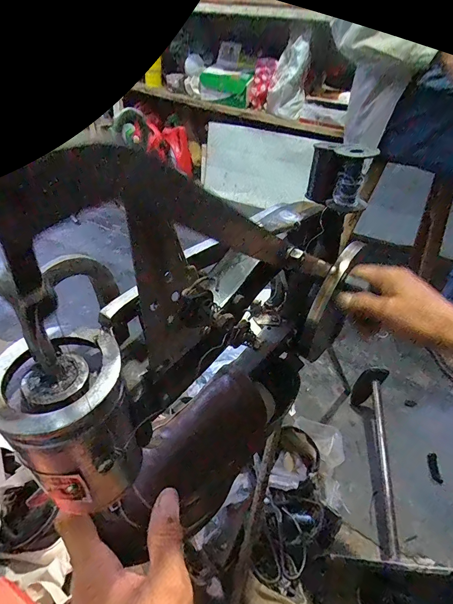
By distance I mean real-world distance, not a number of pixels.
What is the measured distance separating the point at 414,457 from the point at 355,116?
0.892 m

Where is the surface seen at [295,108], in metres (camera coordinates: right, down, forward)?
(0.265, -0.746, 1.298)

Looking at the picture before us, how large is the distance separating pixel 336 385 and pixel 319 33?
1.080 meters

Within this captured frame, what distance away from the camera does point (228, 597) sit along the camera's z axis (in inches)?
21.06

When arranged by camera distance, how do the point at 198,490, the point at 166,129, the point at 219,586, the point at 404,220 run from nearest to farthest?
the point at 198,490 → the point at 219,586 → the point at 404,220 → the point at 166,129

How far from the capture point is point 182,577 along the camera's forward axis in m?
0.221

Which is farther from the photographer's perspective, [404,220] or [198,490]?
[404,220]

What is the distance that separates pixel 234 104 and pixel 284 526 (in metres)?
1.459

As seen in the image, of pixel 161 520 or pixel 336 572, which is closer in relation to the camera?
pixel 161 520

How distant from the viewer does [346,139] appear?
99.7cm

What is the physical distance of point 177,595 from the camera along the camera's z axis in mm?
213

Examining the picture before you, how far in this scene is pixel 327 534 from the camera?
0.598 meters

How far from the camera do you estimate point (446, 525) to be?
69.5cm

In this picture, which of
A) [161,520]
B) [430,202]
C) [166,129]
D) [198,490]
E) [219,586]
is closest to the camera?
[161,520]

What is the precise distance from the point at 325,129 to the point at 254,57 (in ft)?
1.215

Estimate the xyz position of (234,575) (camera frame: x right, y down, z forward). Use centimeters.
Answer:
(1.4, 44.4, 54.5)

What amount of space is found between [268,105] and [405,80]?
662 millimetres

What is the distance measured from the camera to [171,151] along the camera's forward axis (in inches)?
64.17

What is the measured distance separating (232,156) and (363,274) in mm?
1329

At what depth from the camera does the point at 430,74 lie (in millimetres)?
721

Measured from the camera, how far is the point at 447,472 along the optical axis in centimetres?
77.9

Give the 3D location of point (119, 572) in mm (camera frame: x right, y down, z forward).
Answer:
(-73, 183, 227)

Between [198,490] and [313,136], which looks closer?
[198,490]
